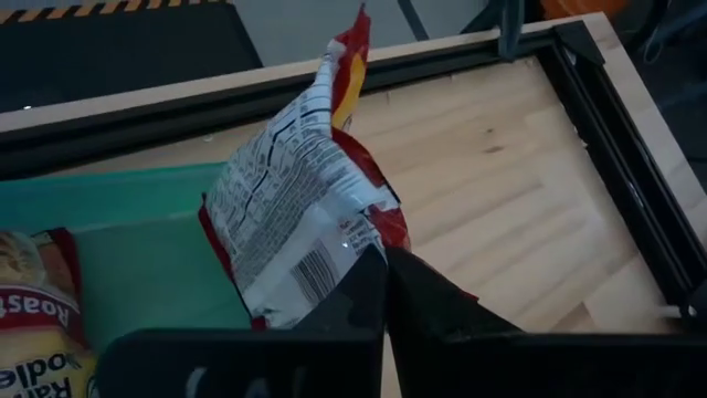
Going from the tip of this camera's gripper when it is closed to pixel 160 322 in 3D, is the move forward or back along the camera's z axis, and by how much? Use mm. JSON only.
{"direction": "forward", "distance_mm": 89}

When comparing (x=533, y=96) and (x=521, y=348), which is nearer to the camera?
(x=521, y=348)

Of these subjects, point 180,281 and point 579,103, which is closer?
point 180,281

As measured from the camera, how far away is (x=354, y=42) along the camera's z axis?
0.11 m

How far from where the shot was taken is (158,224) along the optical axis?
21.2 cm

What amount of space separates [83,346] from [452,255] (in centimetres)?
24.3

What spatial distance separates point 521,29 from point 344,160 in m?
0.38

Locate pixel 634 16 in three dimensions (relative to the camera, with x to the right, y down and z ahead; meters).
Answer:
(1.504, -1.005, 1.910)

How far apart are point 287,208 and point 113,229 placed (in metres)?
0.15

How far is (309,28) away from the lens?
4.267 feet

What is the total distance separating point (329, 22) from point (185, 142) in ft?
4.21

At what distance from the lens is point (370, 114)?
0.30 metres

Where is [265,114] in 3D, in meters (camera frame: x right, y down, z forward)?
(-0.065, -0.063, 0.256)

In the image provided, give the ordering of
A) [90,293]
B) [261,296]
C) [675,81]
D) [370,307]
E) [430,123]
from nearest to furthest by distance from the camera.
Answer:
1. [370,307]
2. [261,296]
3. [90,293]
4. [430,123]
5. [675,81]

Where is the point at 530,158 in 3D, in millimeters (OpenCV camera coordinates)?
(175, -44, 356)

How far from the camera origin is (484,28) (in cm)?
37.2

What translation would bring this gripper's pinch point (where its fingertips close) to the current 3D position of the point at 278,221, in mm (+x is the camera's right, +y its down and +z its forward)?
(-35, -13, 8)

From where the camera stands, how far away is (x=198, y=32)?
1.07 metres

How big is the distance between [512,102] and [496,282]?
0.624ft

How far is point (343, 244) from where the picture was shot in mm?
103

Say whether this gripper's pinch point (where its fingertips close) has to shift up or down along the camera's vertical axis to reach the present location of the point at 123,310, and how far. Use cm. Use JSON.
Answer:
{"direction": "down", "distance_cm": 4.0}

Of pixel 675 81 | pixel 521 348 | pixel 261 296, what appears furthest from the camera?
pixel 675 81

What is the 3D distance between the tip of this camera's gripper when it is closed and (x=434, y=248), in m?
0.18

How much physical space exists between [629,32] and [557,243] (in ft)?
7.33

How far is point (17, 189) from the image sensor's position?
0.610ft

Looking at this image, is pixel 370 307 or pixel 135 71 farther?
pixel 135 71

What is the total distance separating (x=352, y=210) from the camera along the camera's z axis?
3.90 inches
